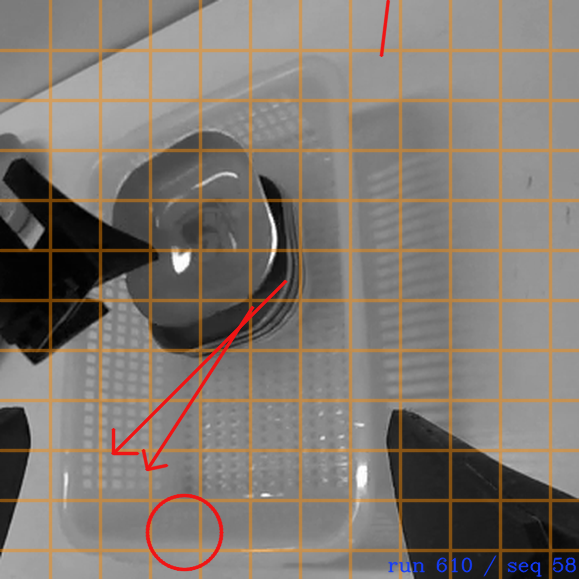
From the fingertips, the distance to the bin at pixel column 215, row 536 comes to 30.2 cm.
